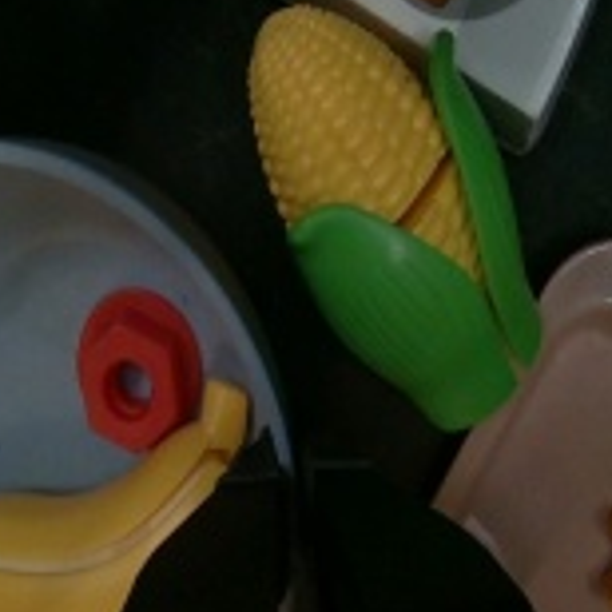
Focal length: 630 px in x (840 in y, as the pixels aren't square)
### So how far is the surface at (200, 598) from the surface at (240, 510)? I need it in cm.
2.3 cm

### So how far is the surface at (101, 141) from the surface at (582, 586)?
A: 8.1 cm B: 28.8 cm C: 15.3 cm
C

### So how far is the surface at (558, 482) from the surface at (240, 25)?
A: 7.9 cm B: 11.6 cm C: 17.2 cm D: 5.3 cm
B

### Depth comparison between the surface at (240, 510) and the surface at (582, 586): which is farther?
A: the surface at (582, 586) B: the surface at (240, 510)
A

